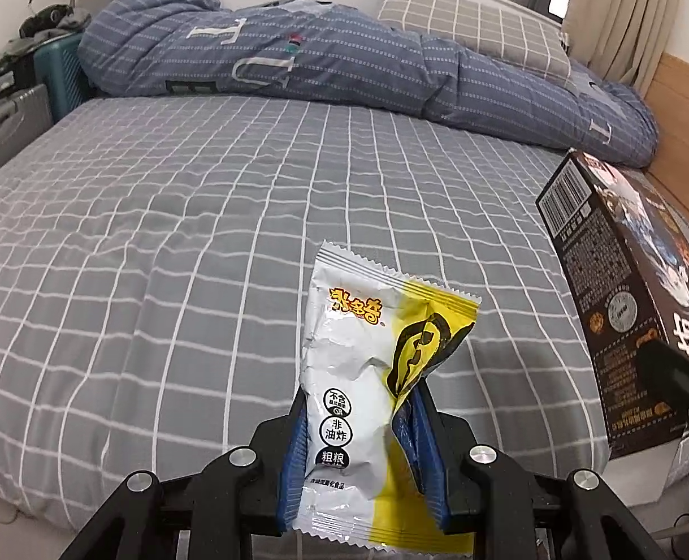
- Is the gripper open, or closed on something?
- The gripper is closed on an item, holding it between its two fingers.
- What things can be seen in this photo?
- There is a white and yellow snack packet, a dark printed box with a barcode, a bed with a grey checked sheet, a rolled blue-grey quilt, a checked pillow, a beige curtain, some luggage and the black gripper.
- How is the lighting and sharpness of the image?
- The scene is evenly lit and fairly clear, though the image looks a little soft and grainy.
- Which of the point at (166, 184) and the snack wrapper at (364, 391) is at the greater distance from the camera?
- the point at (166, 184)
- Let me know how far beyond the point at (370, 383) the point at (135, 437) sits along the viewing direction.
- ~8.0cm
